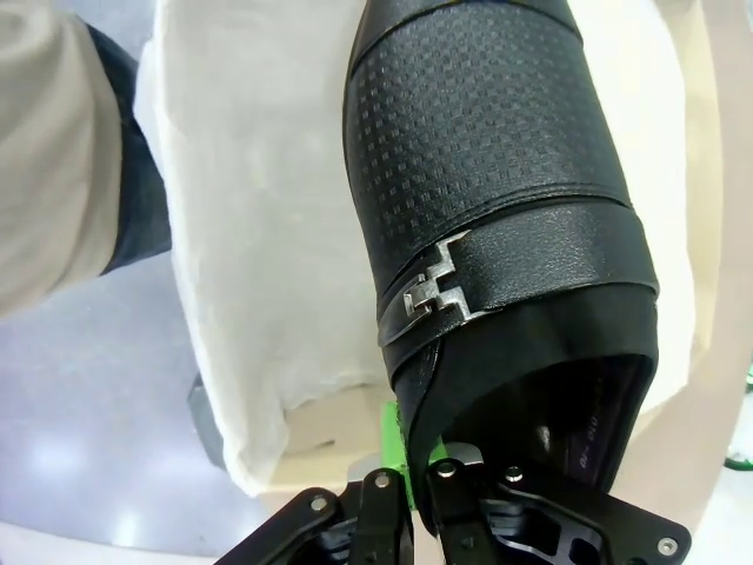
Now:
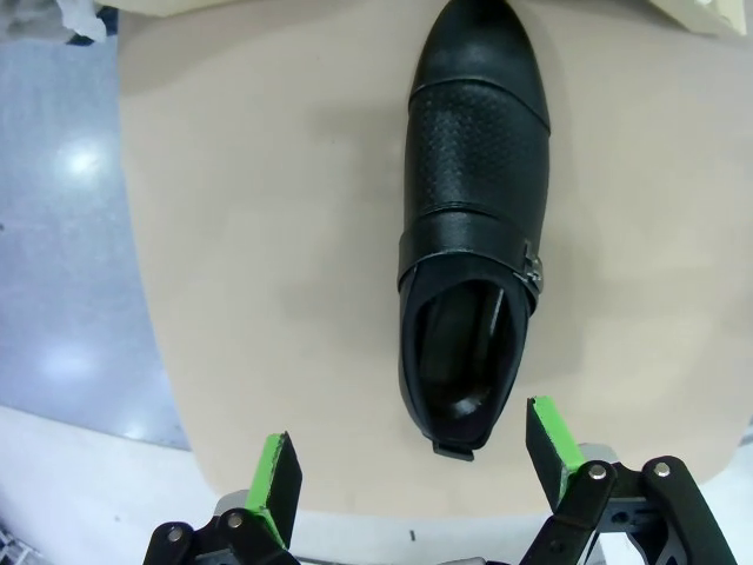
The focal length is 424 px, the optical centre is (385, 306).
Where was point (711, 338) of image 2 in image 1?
[654, 507]
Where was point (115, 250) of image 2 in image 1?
[120, 390]
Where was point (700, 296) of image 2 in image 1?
[645, 492]
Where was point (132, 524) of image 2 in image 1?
out of view
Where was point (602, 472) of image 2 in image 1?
on the gripper
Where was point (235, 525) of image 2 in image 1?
on the gripper
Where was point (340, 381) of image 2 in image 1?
out of view
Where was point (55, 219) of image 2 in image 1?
[53, 361]
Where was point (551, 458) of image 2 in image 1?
on the gripper
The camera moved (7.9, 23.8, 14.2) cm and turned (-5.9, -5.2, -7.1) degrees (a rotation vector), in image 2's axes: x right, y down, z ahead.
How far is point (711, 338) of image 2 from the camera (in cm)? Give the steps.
Same point in image 1: (654, 507)
Lens distortion: too large to triangulate
Estimated depth: about 29.2 cm
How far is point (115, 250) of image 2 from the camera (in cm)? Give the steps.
Same point in image 1: (120, 390)
Lens distortion: too large to triangulate
Estimated depth: about 122.5 cm
